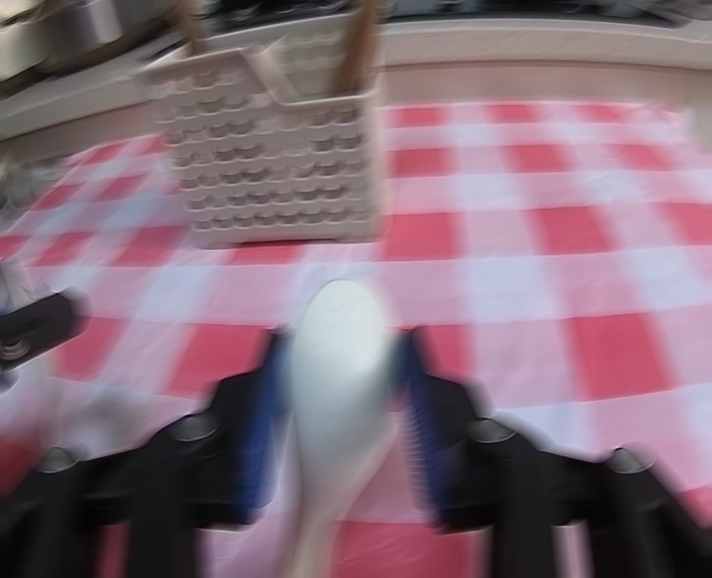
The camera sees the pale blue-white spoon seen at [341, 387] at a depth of eleven centimetres.
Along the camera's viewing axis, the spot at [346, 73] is twenty-eight centimetres out.
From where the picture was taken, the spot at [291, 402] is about eleven centimetres away.
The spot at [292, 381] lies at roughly eleven centimetres from the camera.
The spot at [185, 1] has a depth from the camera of twenty-eight centimetres.
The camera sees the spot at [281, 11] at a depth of sixty-three centimetres.
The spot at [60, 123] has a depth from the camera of fifty-eight centimetres.
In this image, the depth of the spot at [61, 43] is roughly sixty-seven centimetres.
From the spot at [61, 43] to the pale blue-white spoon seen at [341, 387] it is ninety-four centimetres.
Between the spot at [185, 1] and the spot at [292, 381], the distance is thirty-two centimetres.
